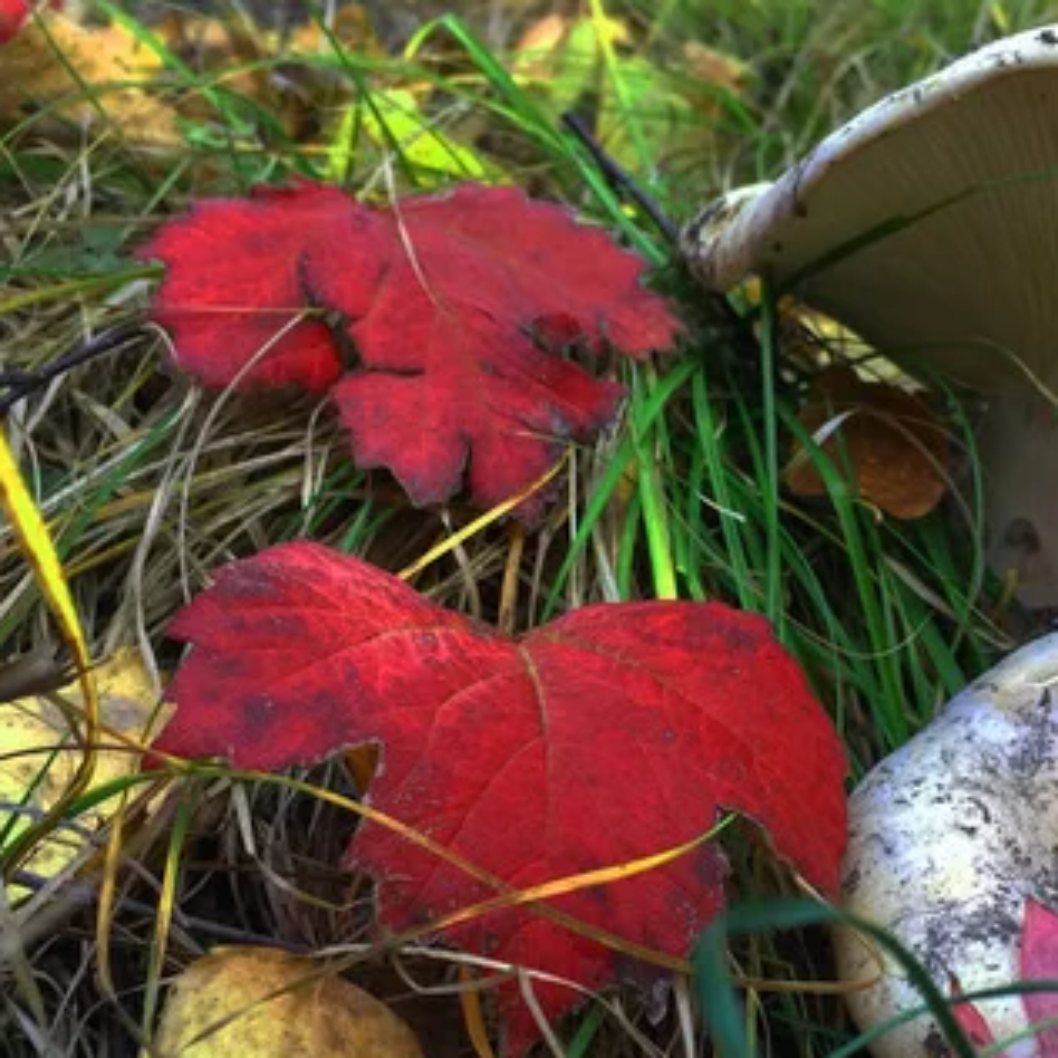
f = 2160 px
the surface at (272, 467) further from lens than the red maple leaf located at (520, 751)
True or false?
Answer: True
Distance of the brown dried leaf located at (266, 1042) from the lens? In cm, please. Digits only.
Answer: 24.3
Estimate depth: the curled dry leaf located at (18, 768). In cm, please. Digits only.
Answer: 27.4
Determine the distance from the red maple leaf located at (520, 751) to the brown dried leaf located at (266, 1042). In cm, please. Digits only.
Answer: 4.3
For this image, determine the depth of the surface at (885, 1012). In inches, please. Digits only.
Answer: 10.2
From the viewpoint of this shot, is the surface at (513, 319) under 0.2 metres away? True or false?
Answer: False
